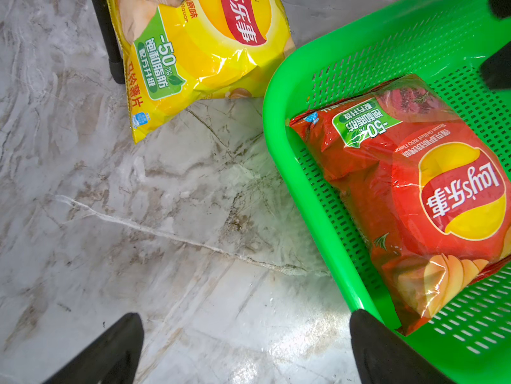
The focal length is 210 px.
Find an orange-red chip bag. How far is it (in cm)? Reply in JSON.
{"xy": [429, 197], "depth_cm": 16.9}
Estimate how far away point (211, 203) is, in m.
0.246
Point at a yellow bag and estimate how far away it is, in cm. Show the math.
Position in the image: (201, 48)
Endpoints: (124, 70), (291, 39)
Span in the image = √((291 - 124)² + (70 - 39)²) = 170 px
Actual span ≈ 16.6 cm
Depth = focal length · actual span / span in the image = 210 · 16.6 / 170 = 20.5 cm
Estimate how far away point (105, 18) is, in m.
0.213
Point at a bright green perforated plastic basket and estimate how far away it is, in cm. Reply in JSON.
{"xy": [488, 340], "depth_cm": 15.6}
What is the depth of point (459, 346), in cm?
16.0
